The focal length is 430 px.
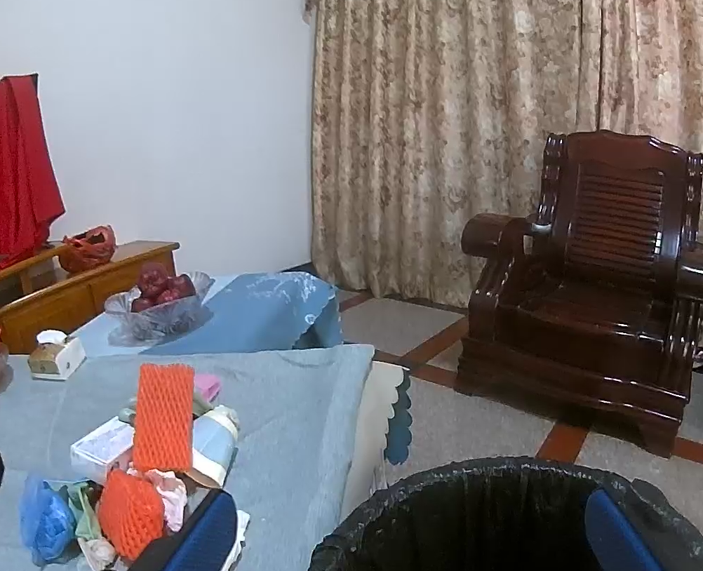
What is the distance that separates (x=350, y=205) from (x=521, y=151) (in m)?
1.116

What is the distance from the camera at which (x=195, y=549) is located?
0.278 ft

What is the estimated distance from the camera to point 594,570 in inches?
12.01

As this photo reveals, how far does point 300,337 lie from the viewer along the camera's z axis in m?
1.136

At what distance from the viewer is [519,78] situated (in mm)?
1812

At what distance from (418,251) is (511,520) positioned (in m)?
2.135

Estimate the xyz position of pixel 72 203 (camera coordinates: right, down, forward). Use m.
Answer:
(-1.254, -0.427, 1.624)

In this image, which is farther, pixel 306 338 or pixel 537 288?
pixel 537 288

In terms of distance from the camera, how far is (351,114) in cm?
251.6

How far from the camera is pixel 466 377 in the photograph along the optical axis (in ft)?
4.791

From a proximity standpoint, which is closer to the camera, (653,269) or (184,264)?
(653,269)

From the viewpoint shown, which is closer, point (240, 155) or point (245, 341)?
point (245, 341)

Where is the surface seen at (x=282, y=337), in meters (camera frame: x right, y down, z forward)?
(-0.163, 0.119, 0.999)

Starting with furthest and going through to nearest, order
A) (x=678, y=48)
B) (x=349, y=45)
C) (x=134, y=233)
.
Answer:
(x=349, y=45) > (x=134, y=233) > (x=678, y=48)

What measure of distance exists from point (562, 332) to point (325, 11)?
250.9 centimetres

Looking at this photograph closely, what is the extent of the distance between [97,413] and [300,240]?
2.313 meters

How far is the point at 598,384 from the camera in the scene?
1.117 m

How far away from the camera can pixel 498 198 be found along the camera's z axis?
82.38 inches

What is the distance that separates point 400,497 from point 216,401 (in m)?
0.335

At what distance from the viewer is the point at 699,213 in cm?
125.3

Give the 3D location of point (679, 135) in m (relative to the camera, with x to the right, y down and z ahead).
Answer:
(1.361, -0.744, 1.397)

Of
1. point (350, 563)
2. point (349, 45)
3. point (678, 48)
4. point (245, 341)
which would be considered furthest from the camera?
point (349, 45)

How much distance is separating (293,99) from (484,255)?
6.041ft
